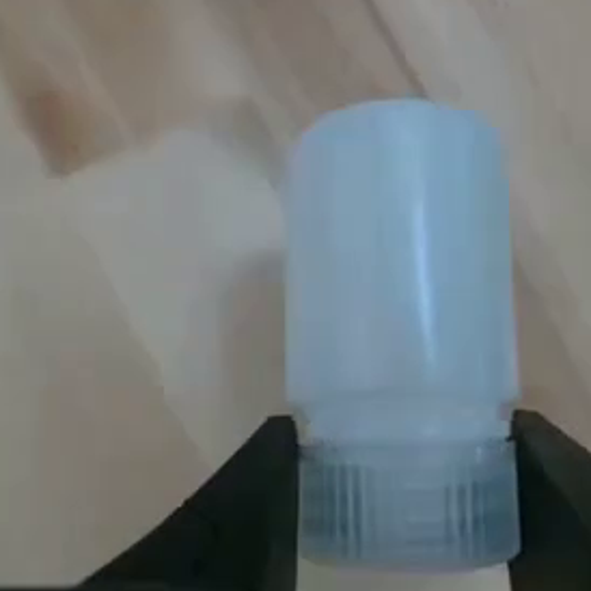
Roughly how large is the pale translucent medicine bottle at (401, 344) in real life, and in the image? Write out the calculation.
True size ≈ 6.3 cm
Endpoints: (398, 100), (404, 568)
Size in pixels = sqrt((404 - 398)^2 + (568 - 100)^2) = 468 px
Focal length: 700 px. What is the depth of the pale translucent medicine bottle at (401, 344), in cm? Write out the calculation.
Depth = focal length * true size / size in pixels = 700 * 6.3 / 468 = 9.4 cm
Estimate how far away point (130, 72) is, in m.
0.142
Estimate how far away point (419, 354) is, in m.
0.092
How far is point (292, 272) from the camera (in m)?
0.105
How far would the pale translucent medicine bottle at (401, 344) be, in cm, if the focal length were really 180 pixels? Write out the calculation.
Depth = focal length * true size / size in pixels = 180 * 6.3 / 468 = 2.4 cm
